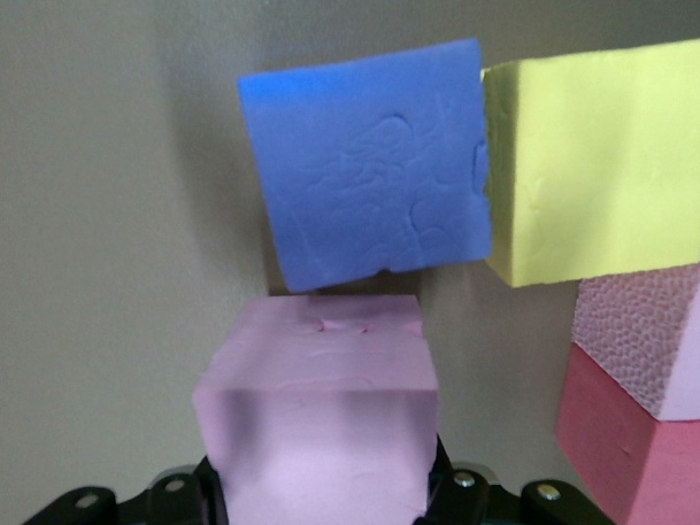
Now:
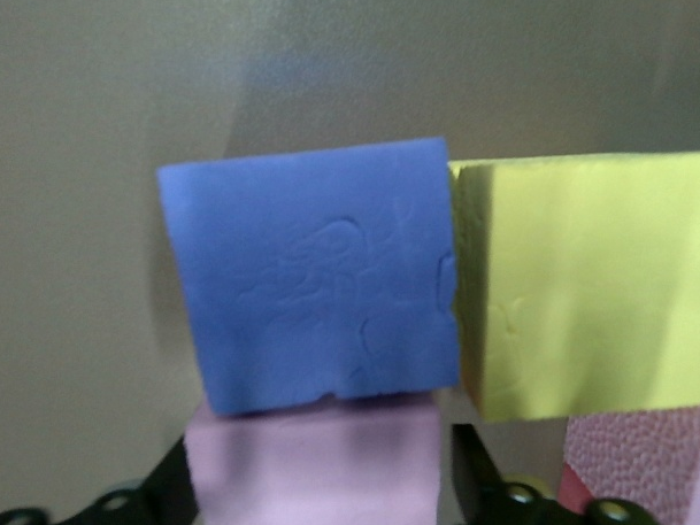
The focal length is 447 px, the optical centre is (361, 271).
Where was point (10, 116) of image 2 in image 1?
[66, 50]
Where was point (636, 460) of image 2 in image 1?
[634, 324]
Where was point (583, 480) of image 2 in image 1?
[589, 353]
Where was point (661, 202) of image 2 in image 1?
[662, 86]
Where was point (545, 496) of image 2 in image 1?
on the gripper
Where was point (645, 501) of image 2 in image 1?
[641, 356]
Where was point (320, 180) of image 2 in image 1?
[374, 82]
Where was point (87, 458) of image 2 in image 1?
[160, 361]
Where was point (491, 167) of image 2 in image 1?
[516, 64]
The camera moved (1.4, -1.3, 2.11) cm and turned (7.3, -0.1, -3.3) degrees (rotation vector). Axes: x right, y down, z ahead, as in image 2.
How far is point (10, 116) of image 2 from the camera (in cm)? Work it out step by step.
In image 1: (66, 50)
Lens distortion: small
Without the rotation = (66, 50) rotated by (-7.3, 0.1, 3.3) degrees = (94, 102)
Parallax in x = 94 - 10 = 84 px
Pixels from centre = 94 - 361 = -267 px
Depth = (focal length * move right - pixels from centre * move ahead) / parallax = (447 * 1.4 - (-267) * 2.11) / 84 = (625.8 - (-563.37)) / 84 = 1189.17 / 84 = 14.2 cm
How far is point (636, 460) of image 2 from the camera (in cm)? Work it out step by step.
In image 1: (634, 324)
Lens distortion: small
Without the rotation = (634, 324) rotated by (-7.3, 0.1, 3.3) degrees = (637, 399)
Parallax in y = 399 - 460 = -61 px
Pixels from centre = 399 - 271 = 128 px
Depth = (focal length * move down - pixels from centre * move ahead) / parallax = (447 * (-1.3) - 128 * 2.11) / (-61) = (-581.1 - 270.08) / (-61) = -851.18 / (-61) = 14.0 cm
